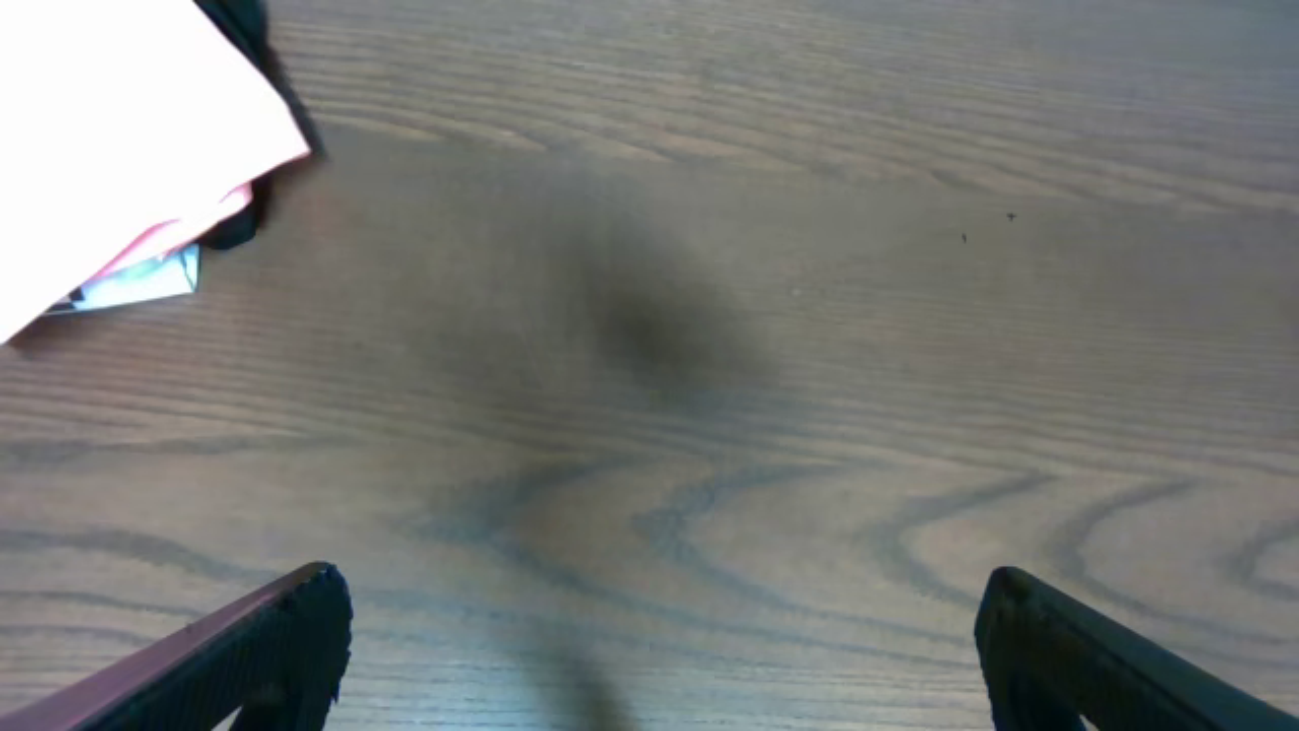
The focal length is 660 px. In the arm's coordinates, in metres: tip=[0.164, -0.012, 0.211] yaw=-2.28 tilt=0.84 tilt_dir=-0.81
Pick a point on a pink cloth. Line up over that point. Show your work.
Pink cloth: at (147, 114)
Spot straight below the gripper: (600, 619)
Gap right in the picture ≈ -0.228 m
Gap up in the picture ≈ 0.224 m
Picture right, in the arm's axes = (cos(yaw), sin(yaw)) = (cos(-2.28), sin(-2.28)) = (-0.651, -0.759)
Picture up, in the arm's axes = (-sin(yaw), cos(yaw)) = (0.759, -0.651)
Move = gap right * picture right + gap up * picture up = -0.228 * (-0.651, -0.759) + 0.224 * (0.759, -0.651) = (0.318, 0.027) m
Goal = tip + move = (0.164, -0.012) + (0.318, 0.027) = (0.482, 0.015) m
Distance to move = sqrt(0.318^2 + 0.027^2) = 0.319 m
Already lined up (within 0.02 m)? 0.319 >= 0.02, so no
